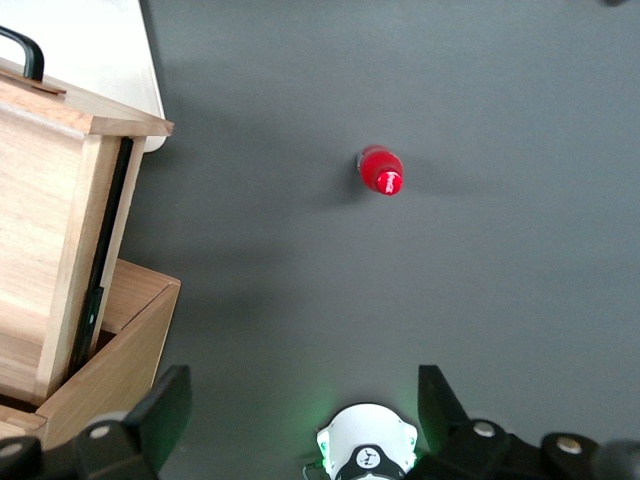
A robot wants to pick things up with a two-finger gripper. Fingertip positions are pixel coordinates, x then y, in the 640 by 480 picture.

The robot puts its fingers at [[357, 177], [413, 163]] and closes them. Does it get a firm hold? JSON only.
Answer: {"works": true}

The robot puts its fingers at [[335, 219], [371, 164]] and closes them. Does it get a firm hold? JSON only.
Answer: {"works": false, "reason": "slips"}

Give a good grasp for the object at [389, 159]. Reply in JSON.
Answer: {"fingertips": [[365, 189], [401, 156]]}

